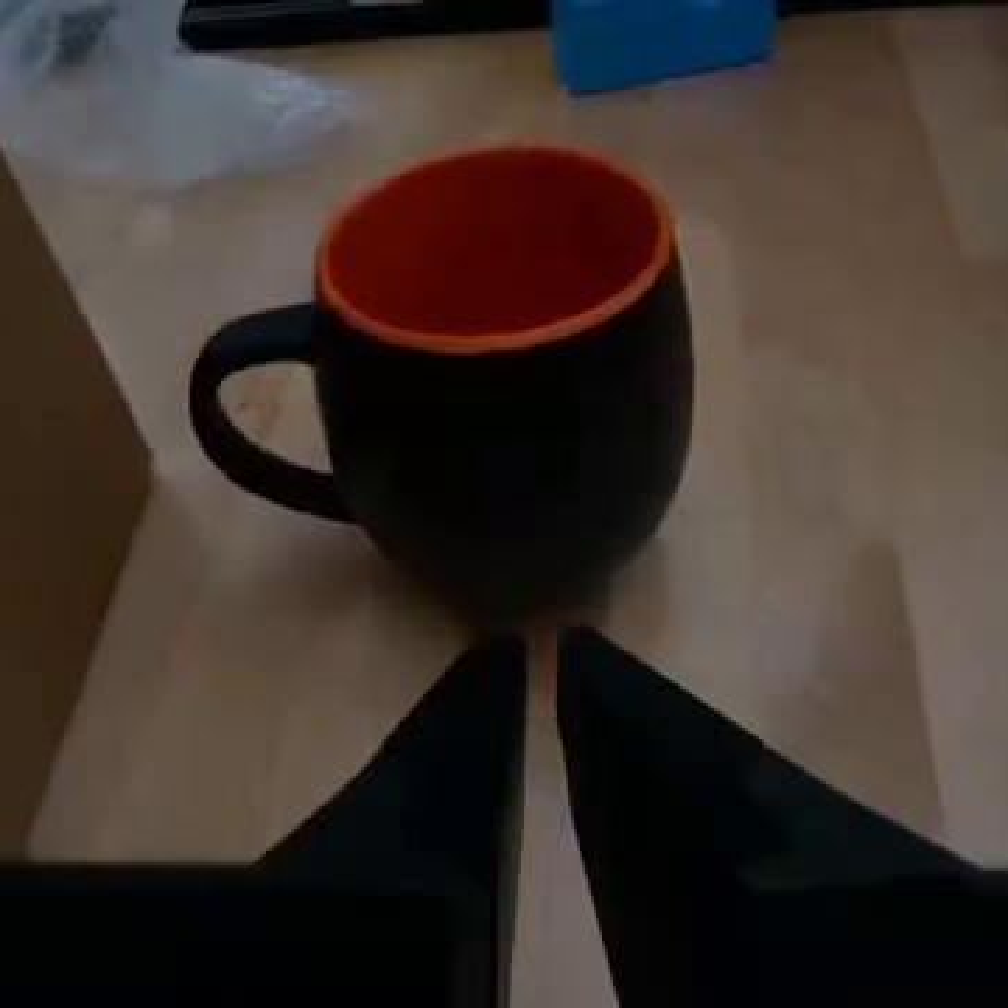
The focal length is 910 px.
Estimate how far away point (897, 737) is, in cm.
23.2
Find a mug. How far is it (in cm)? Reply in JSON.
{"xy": [497, 365], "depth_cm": 19.2}
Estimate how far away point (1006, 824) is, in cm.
21.3
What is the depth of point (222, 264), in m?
0.428
